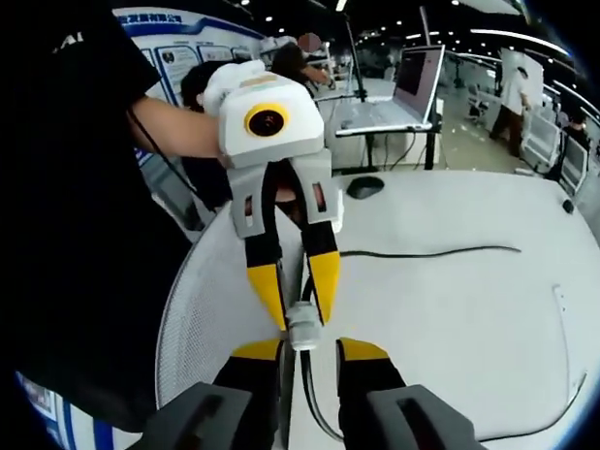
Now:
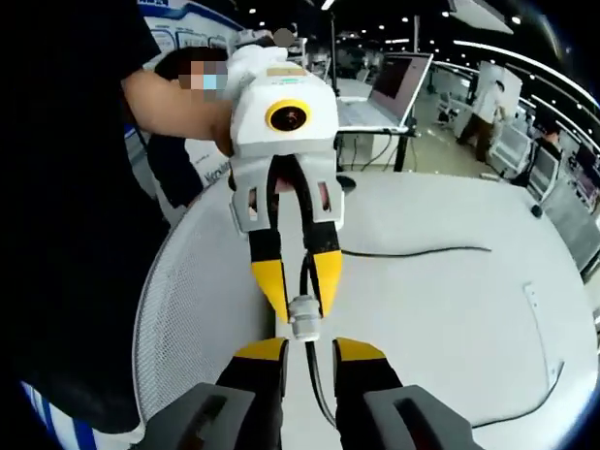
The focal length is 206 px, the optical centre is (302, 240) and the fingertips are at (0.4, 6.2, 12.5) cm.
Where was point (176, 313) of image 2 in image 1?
[200, 317]
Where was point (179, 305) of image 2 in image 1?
[204, 310]
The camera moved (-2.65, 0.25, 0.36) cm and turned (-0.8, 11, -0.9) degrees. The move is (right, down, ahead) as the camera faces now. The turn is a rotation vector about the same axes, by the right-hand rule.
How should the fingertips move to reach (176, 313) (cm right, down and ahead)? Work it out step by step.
In image 1: (200, 317)
Lens distortion: too large to triangulate
Depth ~ 20.5 cm
Right of the camera ~ -15.3 cm
Down from the camera ~ 8.9 cm
From the fingertips = (right, down, depth) - fingertips = (-15.3, 8.9, 20.5) - (0.4, 6.2, 12.5) = (-15.7, 2.7, 8.0) cm
Is that point where the fingertips would close? no
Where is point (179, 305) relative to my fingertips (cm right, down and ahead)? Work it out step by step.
In image 1: (204, 310)
Lens distortion: too large to triangulate
Depth ~ 21.3 cm
Right of the camera ~ -15.3 cm
Down from the camera ~ 8.1 cm
From the fingertips = (right, down, depth) - fingertips = (-15.3, 8.1, 21.3) - (0.4, 6.2, 12.5) = (-15.7, 1.9, 8.8) cm
Is that point where the fingertips would close? no
